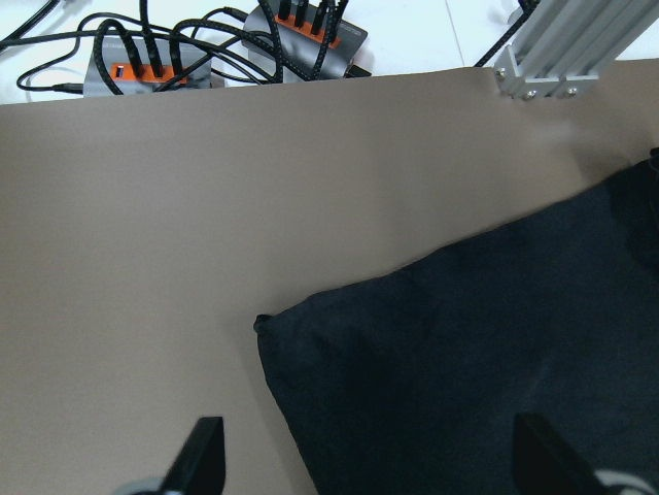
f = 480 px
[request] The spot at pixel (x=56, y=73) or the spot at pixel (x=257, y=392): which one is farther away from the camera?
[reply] The spot at pixel (x=56, y=73)
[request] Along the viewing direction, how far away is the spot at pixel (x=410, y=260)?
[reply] 33.1 cm
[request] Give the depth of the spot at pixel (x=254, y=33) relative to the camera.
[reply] 42.0 cm
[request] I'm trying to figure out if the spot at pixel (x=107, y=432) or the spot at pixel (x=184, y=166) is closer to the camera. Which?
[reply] The spot at pixel (x=107, y=432)
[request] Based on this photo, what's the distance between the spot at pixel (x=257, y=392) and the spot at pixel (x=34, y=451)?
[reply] 12.3 cm
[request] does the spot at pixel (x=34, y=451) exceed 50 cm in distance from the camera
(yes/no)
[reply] No
